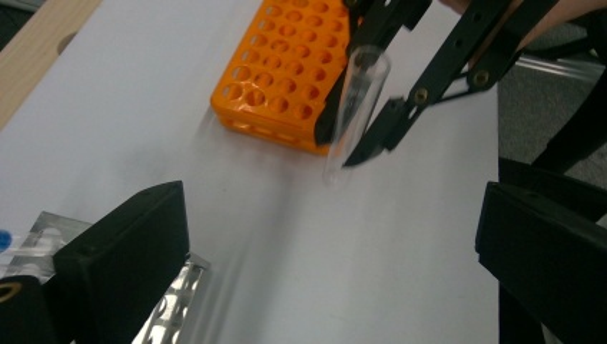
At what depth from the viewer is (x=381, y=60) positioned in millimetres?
110

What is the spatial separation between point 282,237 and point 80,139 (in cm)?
23.1

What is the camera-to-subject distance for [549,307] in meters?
0.068

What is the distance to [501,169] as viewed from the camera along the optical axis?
45.1cm

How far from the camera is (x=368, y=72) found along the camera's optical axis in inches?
4.30

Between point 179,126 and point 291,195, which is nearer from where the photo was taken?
point 291,195

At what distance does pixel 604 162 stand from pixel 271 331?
4.280ft

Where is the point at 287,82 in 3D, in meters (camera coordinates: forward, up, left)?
(0.293, 0.085, 0.016)

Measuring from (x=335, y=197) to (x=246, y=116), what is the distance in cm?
11.0

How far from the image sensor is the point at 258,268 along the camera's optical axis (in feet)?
0.878

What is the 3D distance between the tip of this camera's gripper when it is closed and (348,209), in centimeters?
18.3

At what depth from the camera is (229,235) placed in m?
0.278

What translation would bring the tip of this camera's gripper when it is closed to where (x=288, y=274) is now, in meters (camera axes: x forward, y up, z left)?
(0.153, -0.080, 0.023)

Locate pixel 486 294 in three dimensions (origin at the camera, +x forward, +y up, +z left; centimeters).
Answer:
(26.4, -10.4, -15.6)

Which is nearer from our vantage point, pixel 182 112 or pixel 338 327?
pixel 338 327

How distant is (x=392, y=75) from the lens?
1.172 feet

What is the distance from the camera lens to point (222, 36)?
0.376 metres

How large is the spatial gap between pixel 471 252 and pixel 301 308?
0.160m

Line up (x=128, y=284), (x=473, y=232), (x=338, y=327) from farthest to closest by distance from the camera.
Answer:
(x=473, y=232), (x=338, y=327), (x=128, y=284)

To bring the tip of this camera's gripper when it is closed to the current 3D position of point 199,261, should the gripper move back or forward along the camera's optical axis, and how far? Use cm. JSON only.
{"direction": "forward", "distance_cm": 13.3}

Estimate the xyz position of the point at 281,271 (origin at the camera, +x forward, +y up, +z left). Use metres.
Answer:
(0.267, -0.085, 0.019)

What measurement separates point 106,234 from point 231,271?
217 mm

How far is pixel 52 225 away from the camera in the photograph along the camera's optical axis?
0.674 ft

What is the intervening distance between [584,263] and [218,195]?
0.270 meters

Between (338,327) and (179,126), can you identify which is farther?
(179,126)

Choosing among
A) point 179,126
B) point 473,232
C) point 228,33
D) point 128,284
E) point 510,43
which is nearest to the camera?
point 128,284

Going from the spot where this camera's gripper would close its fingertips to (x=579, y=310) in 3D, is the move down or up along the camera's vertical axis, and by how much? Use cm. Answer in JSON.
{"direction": "down", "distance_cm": 2.0}
